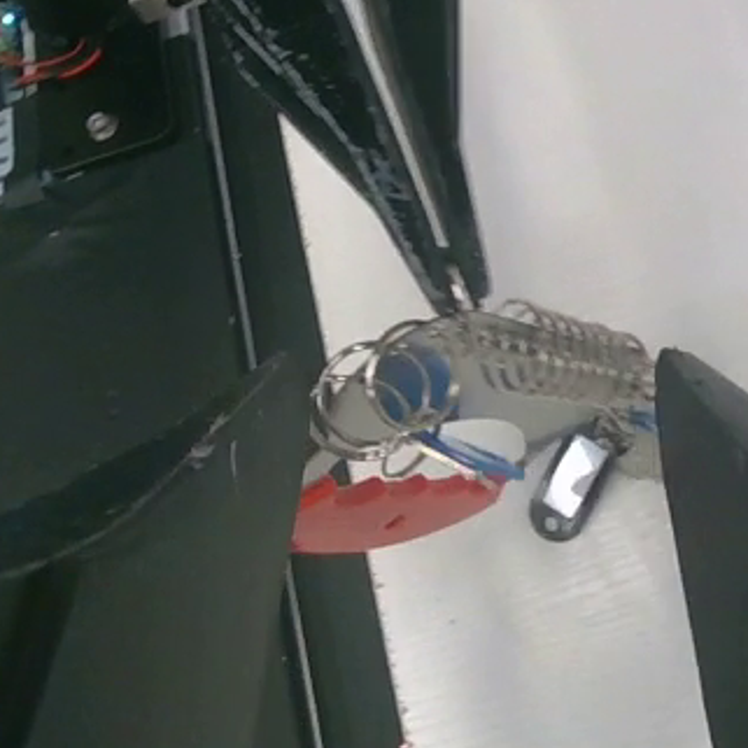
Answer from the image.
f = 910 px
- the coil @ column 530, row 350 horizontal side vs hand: Right
